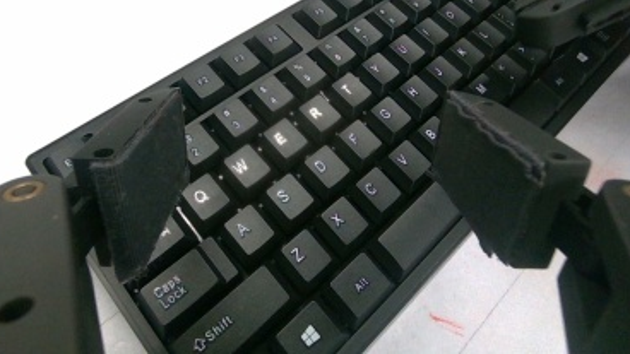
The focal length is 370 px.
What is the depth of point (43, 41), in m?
0.177
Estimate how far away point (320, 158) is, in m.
0.143
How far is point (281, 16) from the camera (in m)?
0.177
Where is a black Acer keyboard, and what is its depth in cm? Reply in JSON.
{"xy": [314, 228], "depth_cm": 13.6}
